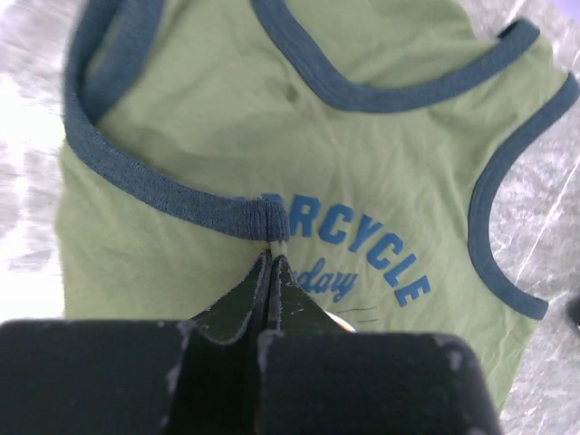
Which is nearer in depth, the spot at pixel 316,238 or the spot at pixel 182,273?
spot at pixel 182,273
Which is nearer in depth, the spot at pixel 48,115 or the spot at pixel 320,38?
spot at pixel 48,115
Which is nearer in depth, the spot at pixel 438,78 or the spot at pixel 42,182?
spot at pixel 42,182
